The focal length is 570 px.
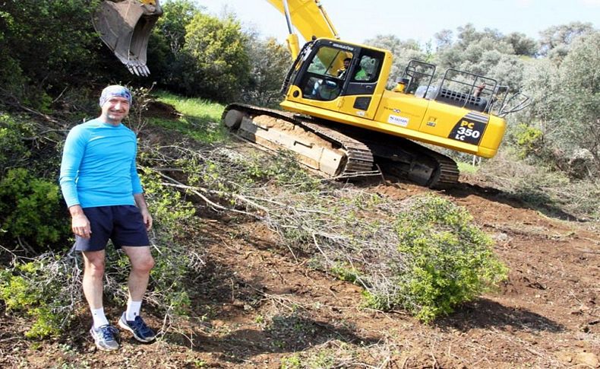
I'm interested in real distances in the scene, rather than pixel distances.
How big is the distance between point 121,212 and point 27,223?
130cm

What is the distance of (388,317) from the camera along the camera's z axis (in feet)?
16.1

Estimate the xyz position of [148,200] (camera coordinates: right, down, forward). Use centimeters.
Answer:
(-140, 15, 529)

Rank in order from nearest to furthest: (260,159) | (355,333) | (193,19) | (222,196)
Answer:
(355,333) → (222,196) → (260,159) → (193,19)

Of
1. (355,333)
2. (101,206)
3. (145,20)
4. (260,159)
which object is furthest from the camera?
(145,20)

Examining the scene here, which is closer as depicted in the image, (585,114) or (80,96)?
(80,96)

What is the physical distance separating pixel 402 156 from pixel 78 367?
8792 millimetres

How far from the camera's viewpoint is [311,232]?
5555 millimetres

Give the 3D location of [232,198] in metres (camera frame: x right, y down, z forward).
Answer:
(-0.73, 0.16, 6.21)

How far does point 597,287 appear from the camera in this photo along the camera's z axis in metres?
6.76

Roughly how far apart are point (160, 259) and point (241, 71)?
1431 cm

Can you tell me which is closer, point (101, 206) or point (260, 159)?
point (101, 206)

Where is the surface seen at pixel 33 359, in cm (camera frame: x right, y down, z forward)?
(-160, 105, 344)

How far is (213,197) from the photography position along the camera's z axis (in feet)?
22.0

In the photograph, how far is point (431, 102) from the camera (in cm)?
1050

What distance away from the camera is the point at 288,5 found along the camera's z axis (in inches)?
440

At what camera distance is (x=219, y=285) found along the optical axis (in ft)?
16.4

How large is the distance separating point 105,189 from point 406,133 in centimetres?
760

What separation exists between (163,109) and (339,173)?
4.41 metres

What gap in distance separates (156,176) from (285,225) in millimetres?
1430

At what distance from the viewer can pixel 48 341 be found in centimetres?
362

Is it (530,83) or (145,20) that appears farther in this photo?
(530,83)

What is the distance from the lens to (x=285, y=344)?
4227mm
